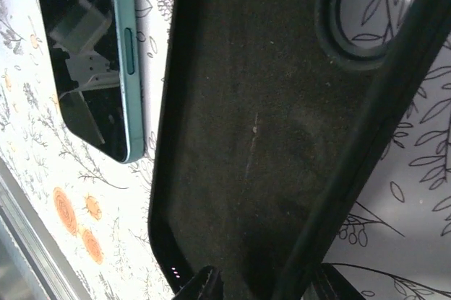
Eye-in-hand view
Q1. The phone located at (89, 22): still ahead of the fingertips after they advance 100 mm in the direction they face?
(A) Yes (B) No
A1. B

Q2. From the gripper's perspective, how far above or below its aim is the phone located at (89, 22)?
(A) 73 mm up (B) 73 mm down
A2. A

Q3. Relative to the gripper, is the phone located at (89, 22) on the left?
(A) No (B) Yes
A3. B

